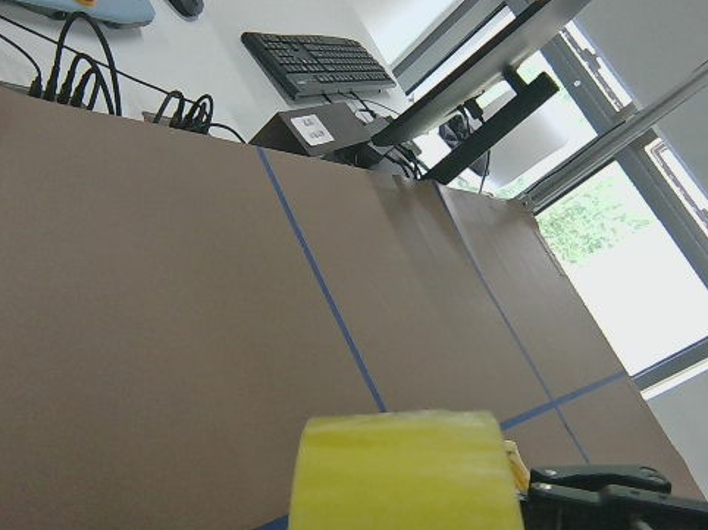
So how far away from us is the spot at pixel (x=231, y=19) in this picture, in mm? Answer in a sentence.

The spot at pixel (x=231, y=19) lies at roughly 1174 millimeters from the camera.

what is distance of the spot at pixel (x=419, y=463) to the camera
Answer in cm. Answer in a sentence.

In this image, the depth of the spot at pixel (x=419, y=463) is roughly 18 centimeters.

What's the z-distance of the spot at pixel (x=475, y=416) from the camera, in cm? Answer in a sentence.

The distance between the lens and the spot at pixel (x=475, y=416) is 20 centimeters.

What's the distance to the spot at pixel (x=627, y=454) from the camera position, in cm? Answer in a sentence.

The range from the camera to the spot at pixel (x=627, y=454) is 109 centimeters.

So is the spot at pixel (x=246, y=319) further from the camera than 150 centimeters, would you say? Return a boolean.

false

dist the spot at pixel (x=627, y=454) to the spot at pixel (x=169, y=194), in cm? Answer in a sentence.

The spot at pixel (x=627, y=454) and the spot at pixel (x=169, y=194) sit about 84 centimeters from each other.

